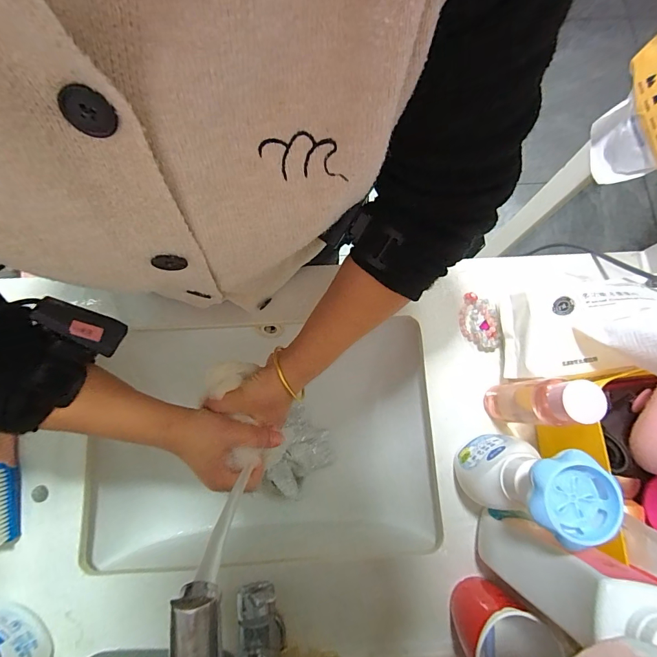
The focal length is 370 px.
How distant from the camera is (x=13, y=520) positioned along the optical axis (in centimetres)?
43.6

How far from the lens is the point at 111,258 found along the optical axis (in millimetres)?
215

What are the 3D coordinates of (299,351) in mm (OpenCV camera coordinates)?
(-29, 23, 370)

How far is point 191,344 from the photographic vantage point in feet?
2.059

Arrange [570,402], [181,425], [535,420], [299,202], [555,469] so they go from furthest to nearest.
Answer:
[535,420], [181,425], [570,402], [555,469], [299,202]

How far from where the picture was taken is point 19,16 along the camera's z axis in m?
0.112

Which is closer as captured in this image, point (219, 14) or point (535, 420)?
point (219, 14)

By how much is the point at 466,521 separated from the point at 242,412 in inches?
11.85

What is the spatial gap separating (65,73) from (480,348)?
18.87 inches

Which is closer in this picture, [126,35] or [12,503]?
[126,35]

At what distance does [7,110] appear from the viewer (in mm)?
138

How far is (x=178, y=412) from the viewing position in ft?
1.223

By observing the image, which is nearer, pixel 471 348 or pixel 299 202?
pixel 299 202

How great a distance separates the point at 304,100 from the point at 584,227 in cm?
71.6

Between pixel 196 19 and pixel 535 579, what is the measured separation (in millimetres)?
441

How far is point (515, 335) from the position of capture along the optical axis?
44.6 cm

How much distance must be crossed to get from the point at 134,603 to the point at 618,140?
32.66 inches

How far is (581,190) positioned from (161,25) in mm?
783

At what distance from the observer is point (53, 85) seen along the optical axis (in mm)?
142

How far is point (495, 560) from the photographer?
37.9cm

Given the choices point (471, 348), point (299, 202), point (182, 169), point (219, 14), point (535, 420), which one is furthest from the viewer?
point (471, 348)

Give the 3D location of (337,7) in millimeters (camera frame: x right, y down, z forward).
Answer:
(4, -129, 149)

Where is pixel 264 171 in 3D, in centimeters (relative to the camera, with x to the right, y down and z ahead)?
(-3.4, -8.5, 20.0)
